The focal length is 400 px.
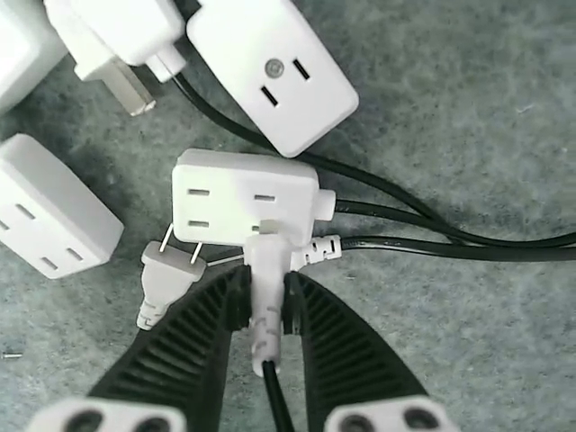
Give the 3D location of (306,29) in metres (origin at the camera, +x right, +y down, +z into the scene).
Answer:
(0.003, -0.055, 0.119)

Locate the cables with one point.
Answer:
(434,247)

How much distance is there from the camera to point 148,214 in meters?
0.161

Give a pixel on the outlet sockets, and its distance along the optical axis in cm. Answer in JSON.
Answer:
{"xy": [244, 193], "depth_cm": 14.1}

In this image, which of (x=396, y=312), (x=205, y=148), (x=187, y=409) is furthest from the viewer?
(x=396, y=312)

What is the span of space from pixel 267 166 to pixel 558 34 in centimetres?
10.4

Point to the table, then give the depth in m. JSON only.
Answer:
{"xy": [468, 135], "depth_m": 0.146}

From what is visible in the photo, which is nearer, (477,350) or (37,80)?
(37,80)

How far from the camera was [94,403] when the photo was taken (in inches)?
2.94

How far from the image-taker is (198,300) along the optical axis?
0.111 m

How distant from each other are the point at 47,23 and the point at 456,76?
129 mm

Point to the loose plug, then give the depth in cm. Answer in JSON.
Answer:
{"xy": [172, 274], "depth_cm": 16.0}

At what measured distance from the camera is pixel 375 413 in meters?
0.077

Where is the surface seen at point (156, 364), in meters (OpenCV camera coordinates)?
(-0.030, 0.032, 0.088)

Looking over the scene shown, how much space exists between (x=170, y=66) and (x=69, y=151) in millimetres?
57

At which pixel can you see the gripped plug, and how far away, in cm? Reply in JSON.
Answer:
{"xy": [267, 315], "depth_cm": 12.5}

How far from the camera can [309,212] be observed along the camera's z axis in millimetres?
146

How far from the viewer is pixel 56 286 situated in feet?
0.580

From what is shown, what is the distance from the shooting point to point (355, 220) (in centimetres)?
16.2

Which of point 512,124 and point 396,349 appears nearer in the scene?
point 512,124

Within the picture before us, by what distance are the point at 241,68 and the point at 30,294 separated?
0.139 metres

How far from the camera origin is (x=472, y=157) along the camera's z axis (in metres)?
0.150
